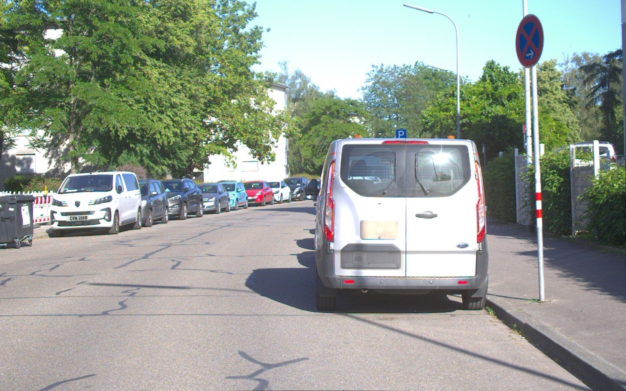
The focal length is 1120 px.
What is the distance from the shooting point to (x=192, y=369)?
29.5ft

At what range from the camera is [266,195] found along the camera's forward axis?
6345 centimetres

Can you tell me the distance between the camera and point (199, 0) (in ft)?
244

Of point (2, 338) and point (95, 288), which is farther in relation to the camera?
point (95, 288)

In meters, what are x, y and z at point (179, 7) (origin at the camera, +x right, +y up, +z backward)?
(-8.79, 12.16, -74.44)

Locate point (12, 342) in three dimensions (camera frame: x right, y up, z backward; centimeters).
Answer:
(-280, -141, -1050)

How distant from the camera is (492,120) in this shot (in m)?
50.1

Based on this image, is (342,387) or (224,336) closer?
(342,387)

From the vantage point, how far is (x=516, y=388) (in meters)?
8.21

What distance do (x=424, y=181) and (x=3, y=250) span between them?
13460 millimetres

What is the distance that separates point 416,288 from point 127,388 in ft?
14.7

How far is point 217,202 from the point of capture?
5130cm

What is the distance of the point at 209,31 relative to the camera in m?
78.9

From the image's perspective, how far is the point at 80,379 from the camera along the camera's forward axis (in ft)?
28.2

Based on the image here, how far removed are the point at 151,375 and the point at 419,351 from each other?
2.50 m

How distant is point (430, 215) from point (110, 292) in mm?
5151

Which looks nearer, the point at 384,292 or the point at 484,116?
the point at 384,292

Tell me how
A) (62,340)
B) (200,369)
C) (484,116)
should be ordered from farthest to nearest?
(484,116) → (62,340) → (200,369)

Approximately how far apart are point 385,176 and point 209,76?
65981 millimetres

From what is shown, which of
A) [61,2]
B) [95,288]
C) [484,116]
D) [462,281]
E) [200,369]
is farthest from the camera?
[61,2]

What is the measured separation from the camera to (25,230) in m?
27.0

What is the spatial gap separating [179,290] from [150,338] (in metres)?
4.50

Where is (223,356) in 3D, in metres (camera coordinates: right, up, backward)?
(-0.76, -1.42, -9.68)
